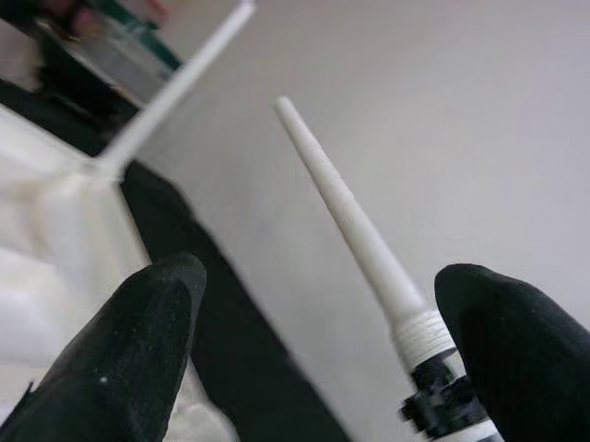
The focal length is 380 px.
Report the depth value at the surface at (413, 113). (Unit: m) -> 0.805 meters
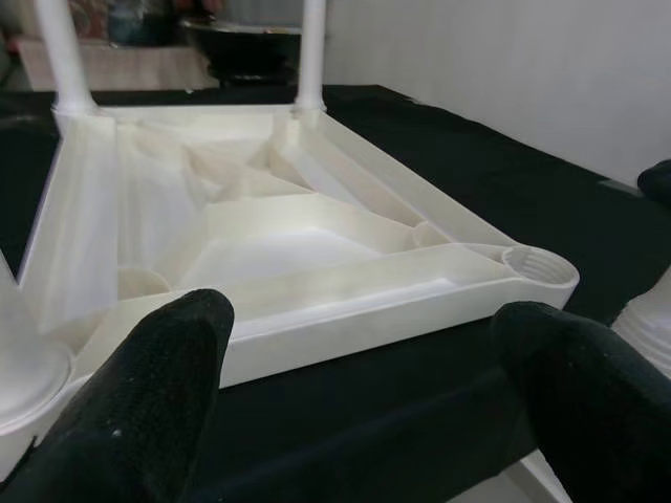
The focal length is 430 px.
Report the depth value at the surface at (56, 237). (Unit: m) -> 0.304 meters
